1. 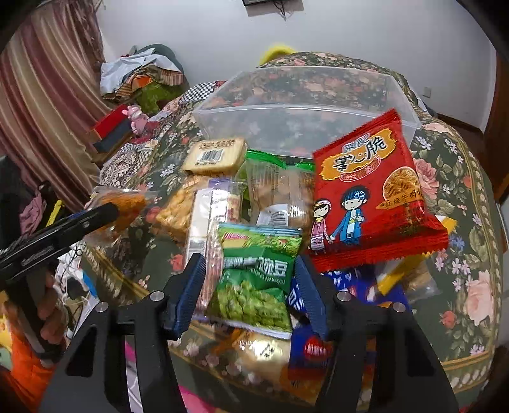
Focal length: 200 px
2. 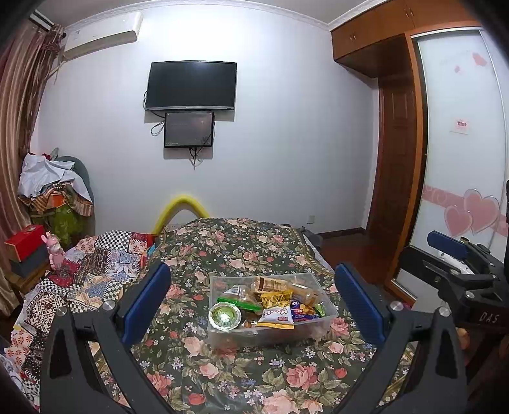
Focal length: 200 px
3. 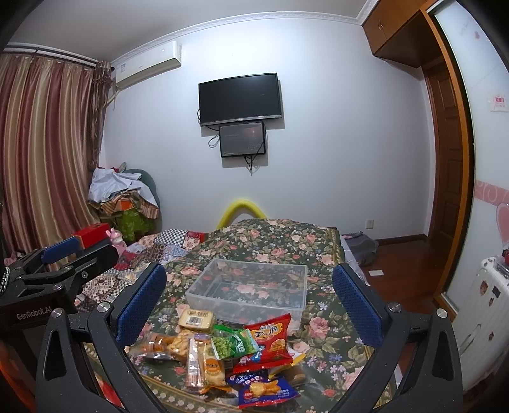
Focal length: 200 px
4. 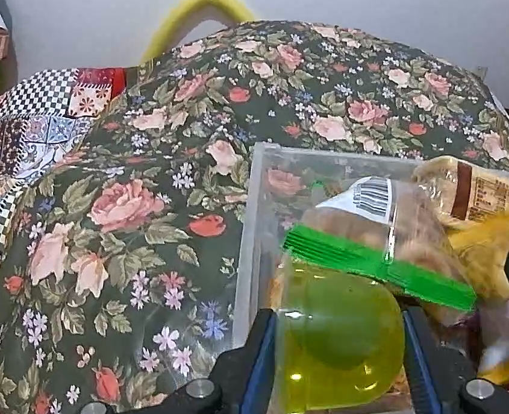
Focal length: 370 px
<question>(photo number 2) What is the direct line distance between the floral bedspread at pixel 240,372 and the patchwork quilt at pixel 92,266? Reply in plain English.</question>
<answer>roughly 945 mm</answer>
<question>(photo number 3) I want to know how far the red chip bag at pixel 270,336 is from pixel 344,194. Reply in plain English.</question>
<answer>roughly 1695 mm</answer>
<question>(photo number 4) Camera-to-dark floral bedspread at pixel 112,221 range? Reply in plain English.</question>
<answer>276 mm or so.</answer>
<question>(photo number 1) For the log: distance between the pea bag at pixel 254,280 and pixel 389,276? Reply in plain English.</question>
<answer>About 82 mm.</answer>
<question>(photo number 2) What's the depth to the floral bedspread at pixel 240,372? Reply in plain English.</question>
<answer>267 mm, roughly.</answer>
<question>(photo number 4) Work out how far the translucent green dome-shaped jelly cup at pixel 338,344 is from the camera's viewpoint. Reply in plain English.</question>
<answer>Around 101 mm.</answer>
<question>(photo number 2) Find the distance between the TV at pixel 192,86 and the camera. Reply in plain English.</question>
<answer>Roughly 1301 mm.</answer>
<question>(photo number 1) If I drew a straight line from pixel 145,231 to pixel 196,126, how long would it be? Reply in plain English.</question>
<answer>They're about 222 mm apart.</answer>
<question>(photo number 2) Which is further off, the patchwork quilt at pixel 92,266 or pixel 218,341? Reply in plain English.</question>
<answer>The patchwork quilt at pixel 92,266 is farther.</answer>
